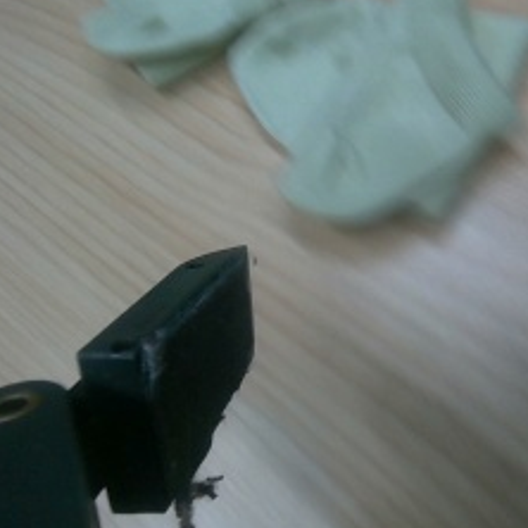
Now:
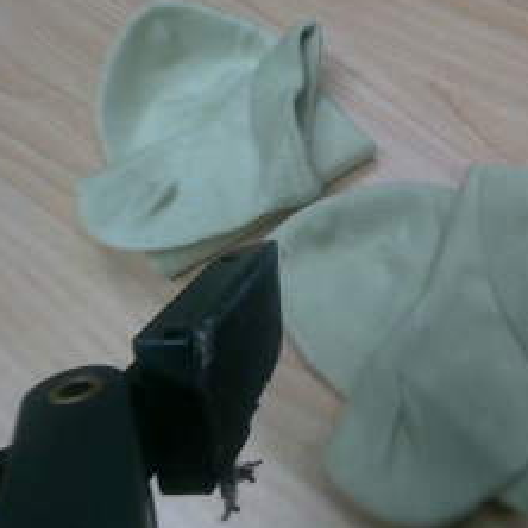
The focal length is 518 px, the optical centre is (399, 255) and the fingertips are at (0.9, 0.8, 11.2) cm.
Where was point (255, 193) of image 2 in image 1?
[224, 10]
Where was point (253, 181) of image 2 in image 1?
[222, 2]
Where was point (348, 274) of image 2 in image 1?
[304, 74]
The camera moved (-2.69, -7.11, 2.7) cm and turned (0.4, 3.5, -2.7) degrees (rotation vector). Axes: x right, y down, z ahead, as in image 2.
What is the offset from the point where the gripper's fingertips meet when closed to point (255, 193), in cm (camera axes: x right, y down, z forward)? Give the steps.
In image 1: (224, 10)
Lens distortion: small
Without the rotation = (224, 10) rotated by (-0.4, -3.5, 2.7) degrees = (201, 0)
Disparity in y = 0 - 193 = -193 px
Pixels from centre = 0 - 255 = -255 px
Depth = (focal length * move down - pixels from centre * move ahead) / disparity = (518 * (-7.11) - (-255) * 2.7) / (-193) = (-3682.98 - (-688.5)) / (-193) = -2994.48 / (-193) = 15.5 cm
Right of the camera = (x - centre x) * depth / focal length = (255 - 399) * 15.5 / 518 = -4.3 cm
Down from the camera = (y - centre y) * depth / focal length = (193 - 255) * 15.5 / 518 = -1.9 cm
From the fingertips = (right, down, depth) - fingertips = (-4.3, -1.9, 15.5) - (0.9, 0.8, 11.2) = (-5.2, -2.7, 4.3) cm
Would closing now pinch that exact spot? no
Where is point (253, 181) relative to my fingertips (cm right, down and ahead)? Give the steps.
In image 1: (222, 2)
Lens distortion: small
Without the rotation = (222, 2) rotated by (-0.4, -3.5, 2.7) degrees = (199, -8)
Disparity in y = -8 - 181 = -189 px
Pixels from centre = -8 - 255 = -263 px
Depth = (focal length * move down - pixels from centre * move ahead) / disparity = (518 * (-7.11) - (-263) * 2.7) / (-189) = (-3682.98 - (-710.1)) / (-189) = -2972.88 / (-189) = 15.7 cm
Right of the camera = (x - centre x) * depth / focal length = (253 - 399) * 15.7 / 518 = -4.4 cm
Down from the camera = (y - centre y) * depth / focal length = (181 - 255) * 15.7 / 518 = -2.2 cm
From the fingertips = (right, down, depth) - fingertips = (-4.4, -2.2, 15.7) - (0.9, 0.8, 11.2) = (-5.3, -3.0, 4.5) cm
Would closing now pinch that exact spot? no
